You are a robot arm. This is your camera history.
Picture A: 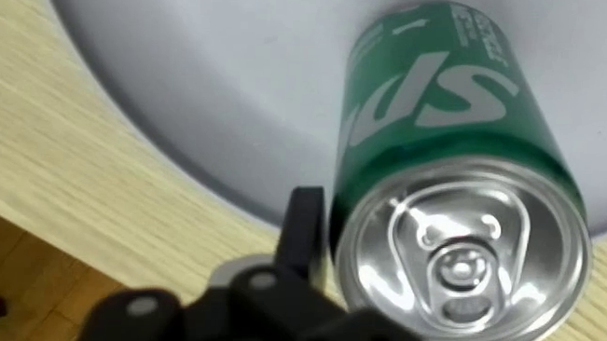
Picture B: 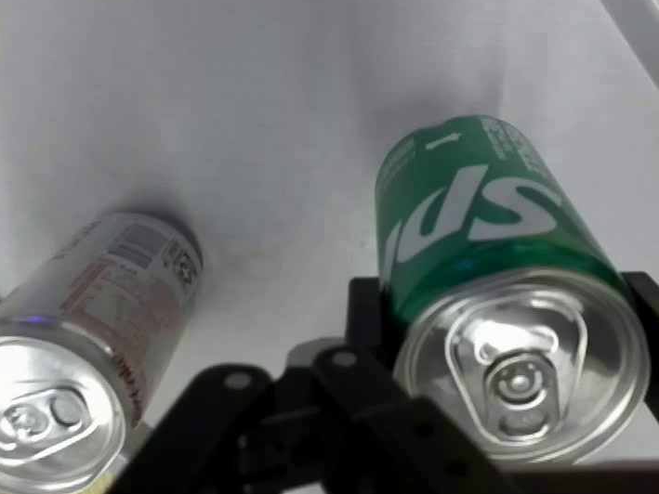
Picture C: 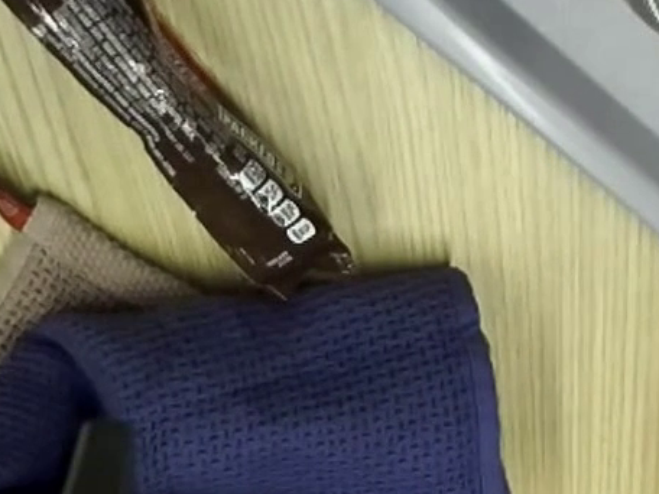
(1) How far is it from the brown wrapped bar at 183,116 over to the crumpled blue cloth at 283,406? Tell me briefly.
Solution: I get 98 millimeters.
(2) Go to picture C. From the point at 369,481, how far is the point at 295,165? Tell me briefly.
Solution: Just about 104 millimeters.
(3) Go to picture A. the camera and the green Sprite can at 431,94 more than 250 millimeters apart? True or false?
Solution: false
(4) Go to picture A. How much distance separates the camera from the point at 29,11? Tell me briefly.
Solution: The camera is 237 millimeters from the point at 29,11.
